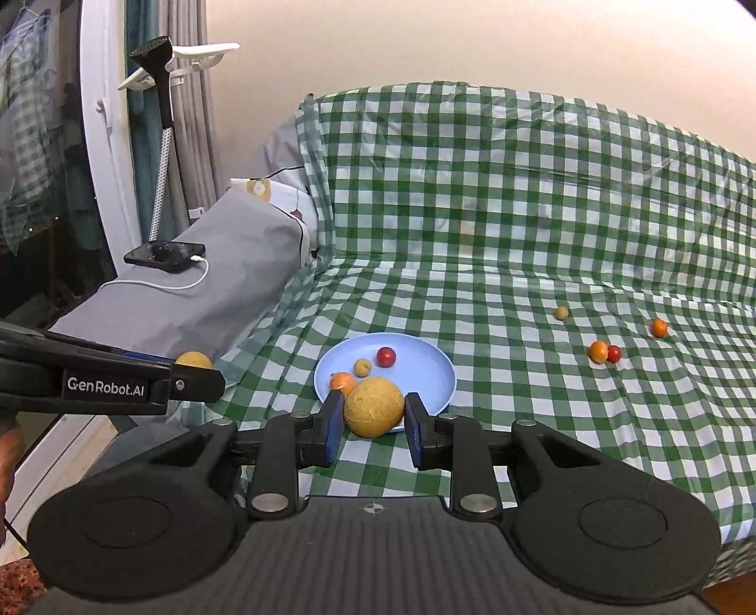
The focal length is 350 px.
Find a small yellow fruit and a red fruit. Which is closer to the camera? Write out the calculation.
Small yellow fruit: pixel (373, 410), depth: about 13.2 cm
Red fruit: pixel (613, 353), depth: about 50.8 cm
Compare the depths: 13.2 < 50.8
Closer to the camera: small yellow fruit
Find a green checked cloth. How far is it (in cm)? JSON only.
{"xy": [473, 210], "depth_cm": 76.3}
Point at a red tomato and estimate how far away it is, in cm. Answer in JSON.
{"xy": [384, 357], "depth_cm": 52.0}
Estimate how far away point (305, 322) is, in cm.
60.3
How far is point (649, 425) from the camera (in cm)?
38.4
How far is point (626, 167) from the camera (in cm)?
62.2
